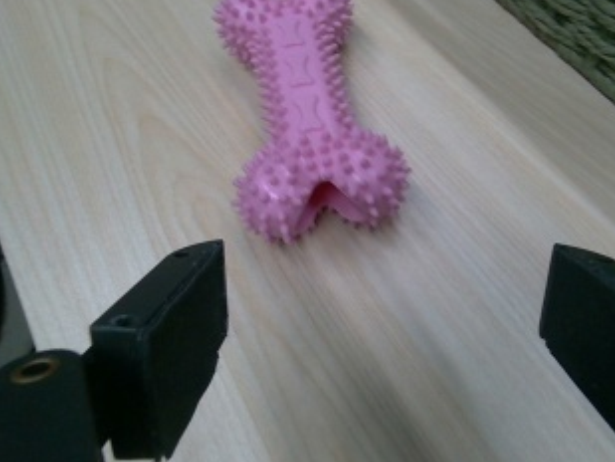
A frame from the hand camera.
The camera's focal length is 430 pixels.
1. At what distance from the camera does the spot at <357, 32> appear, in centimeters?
20.0 cm
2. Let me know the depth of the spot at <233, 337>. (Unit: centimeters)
14.8 cm
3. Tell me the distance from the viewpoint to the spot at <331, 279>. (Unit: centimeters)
15.2 cm
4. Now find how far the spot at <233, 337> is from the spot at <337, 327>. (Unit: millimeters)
35 mm
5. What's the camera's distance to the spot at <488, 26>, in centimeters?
19.4 cm
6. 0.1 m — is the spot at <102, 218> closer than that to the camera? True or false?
false
